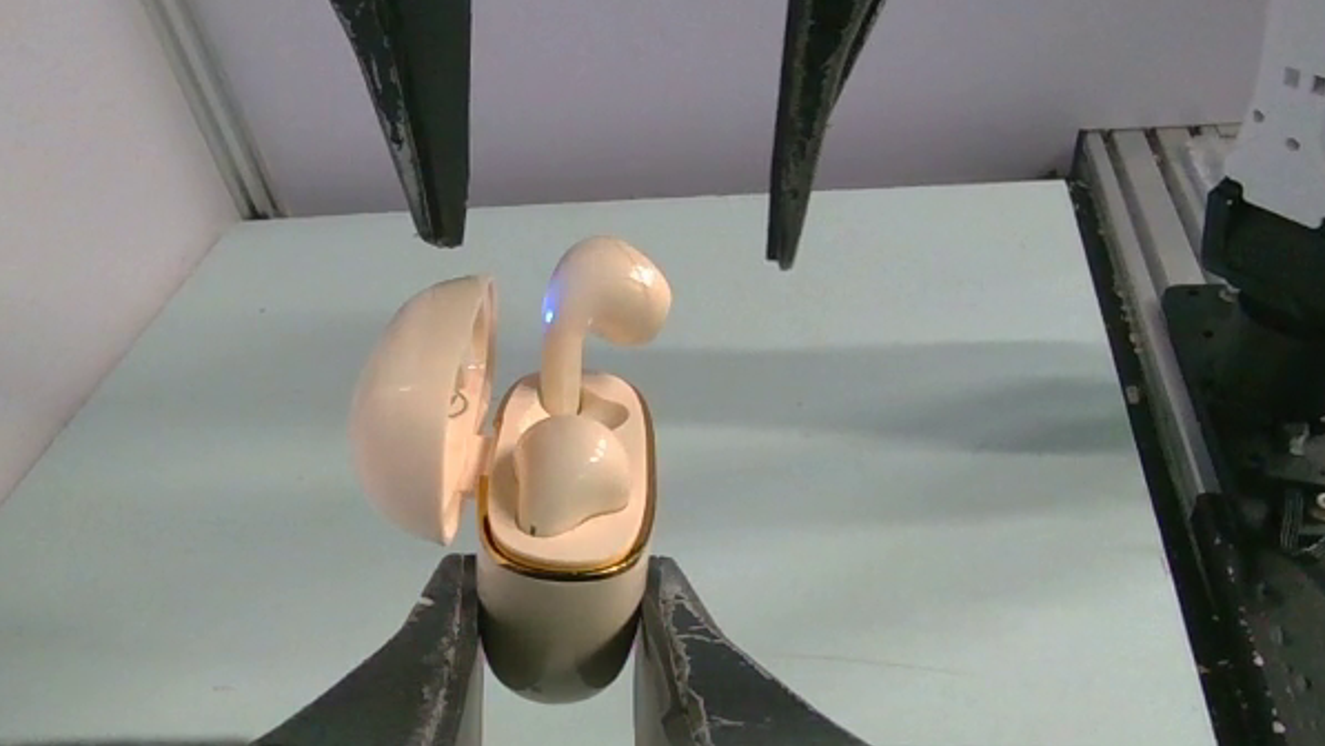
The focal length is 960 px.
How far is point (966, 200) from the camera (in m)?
0.70
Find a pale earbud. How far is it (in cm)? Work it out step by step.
Pixel: (567, 458)
Edges: (570, 415), (576, 526)
Apparent span = √((576 − 570)² + (526 − 415)²) = 111 px
Actual span ≈ 1.4 cm
Distance = focal length × actual span / apparent span = 960 × 1.4 / 111 = 12.1 cm
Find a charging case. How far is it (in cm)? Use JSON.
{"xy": [560, 580], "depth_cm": 11.5}
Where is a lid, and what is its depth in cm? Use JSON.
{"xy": [422, 389], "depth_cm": 11.4}
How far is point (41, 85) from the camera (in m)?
0.69
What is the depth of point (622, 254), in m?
0.14
